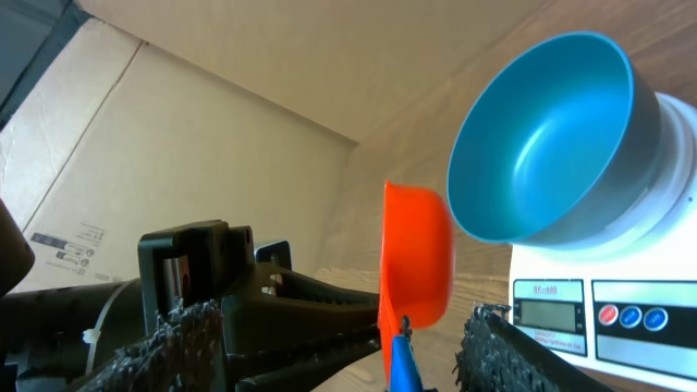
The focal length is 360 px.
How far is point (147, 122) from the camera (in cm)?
97.1
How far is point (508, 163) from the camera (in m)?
0.348
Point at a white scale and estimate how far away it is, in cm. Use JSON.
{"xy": [603, 289], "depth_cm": 25.5}
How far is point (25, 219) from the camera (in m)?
0.876
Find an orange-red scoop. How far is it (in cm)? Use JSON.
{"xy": [417, 259], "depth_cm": 13.3}
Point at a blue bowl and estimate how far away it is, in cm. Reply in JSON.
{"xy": [555, 157], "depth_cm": 31.2}
